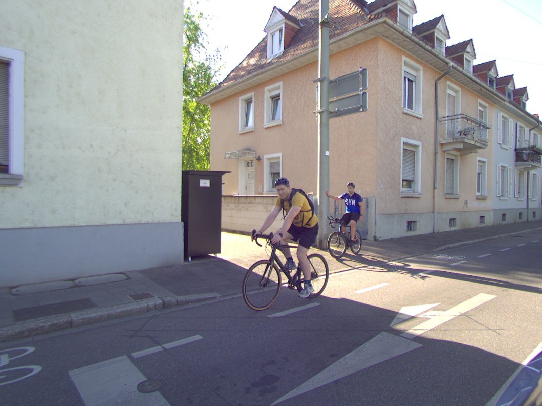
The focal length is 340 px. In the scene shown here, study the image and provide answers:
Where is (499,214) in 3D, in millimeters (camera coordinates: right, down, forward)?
(14140, 677, 21051)

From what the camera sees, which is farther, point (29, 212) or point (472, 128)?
point (472, 128)

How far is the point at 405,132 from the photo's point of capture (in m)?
13.4

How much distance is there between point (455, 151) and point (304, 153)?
25.5 feet

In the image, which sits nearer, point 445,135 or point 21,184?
point 21,184

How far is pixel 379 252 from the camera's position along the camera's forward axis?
958cm

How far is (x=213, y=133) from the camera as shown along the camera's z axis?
20631 mm

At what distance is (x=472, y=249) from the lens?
1085 centimetres

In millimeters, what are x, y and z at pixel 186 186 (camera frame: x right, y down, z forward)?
(-1897, -360, 7506)

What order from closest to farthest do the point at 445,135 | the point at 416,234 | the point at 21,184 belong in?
the point at 21,184 < the point at 416,234 < the point at 445,135

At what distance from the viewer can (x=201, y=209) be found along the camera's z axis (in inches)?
296

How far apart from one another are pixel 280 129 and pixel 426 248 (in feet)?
27.6

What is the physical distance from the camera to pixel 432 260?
881 centimetres

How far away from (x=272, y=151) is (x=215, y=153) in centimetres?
530

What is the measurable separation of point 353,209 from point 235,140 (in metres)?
11.1

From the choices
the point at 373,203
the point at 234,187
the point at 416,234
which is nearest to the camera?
the point at 373,203

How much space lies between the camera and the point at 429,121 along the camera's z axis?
48.2ft

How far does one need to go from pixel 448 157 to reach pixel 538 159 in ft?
55.9

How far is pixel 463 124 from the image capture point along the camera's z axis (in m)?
17.1

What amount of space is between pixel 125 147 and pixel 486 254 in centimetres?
989

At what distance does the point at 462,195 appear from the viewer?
681 inches

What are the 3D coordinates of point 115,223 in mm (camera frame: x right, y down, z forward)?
(-2935, 379, 6285)

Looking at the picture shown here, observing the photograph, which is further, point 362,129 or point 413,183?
point 413,183
